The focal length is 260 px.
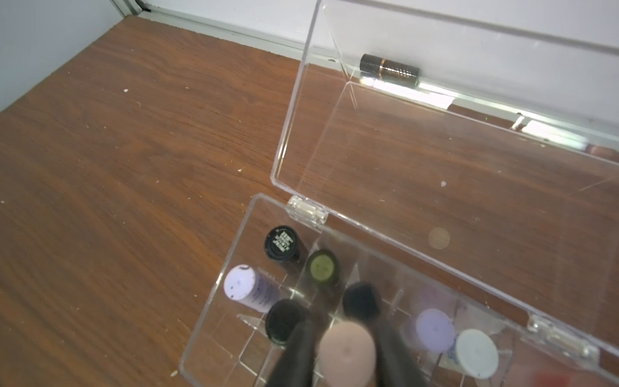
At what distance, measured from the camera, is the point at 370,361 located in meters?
0.087

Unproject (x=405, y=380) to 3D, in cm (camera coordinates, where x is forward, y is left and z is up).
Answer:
(6.5, -2.5, -4.5)

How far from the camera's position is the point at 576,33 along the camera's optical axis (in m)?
0.189

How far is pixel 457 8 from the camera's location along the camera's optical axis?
0.740 ft

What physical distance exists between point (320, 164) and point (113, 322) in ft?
0.757

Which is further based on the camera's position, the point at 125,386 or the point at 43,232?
the point at 43,232

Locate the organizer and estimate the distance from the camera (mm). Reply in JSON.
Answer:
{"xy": [212, 373], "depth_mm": 202}

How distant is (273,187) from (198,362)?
154 millimetres

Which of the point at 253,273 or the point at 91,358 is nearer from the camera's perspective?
the point at 253,273

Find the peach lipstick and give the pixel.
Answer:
[347,358]

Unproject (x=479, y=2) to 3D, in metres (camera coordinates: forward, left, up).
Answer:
(0.212, -0.151, 0.159)

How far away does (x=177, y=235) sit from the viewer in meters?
0.271

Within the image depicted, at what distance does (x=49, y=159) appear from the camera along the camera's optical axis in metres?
0.357

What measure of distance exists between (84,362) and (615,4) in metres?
0.484

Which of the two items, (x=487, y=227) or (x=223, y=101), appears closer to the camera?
(x=487, y=227)

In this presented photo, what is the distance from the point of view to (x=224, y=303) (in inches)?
8.97

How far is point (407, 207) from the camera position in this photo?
245mm

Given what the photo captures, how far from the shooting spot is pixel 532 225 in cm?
21.2

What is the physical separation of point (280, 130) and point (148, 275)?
0.195 m
